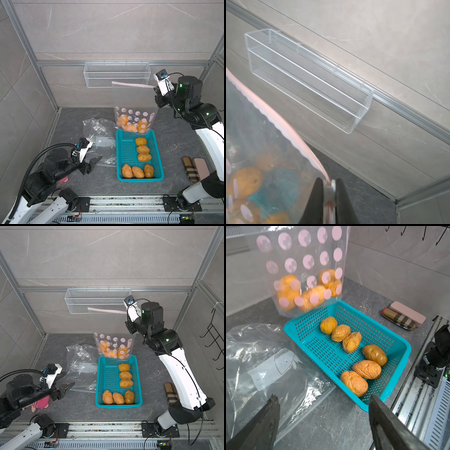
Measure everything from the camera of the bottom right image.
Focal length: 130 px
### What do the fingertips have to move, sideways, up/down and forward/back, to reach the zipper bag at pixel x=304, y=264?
Left 46 mm, up 89 mm, forward 271 mm

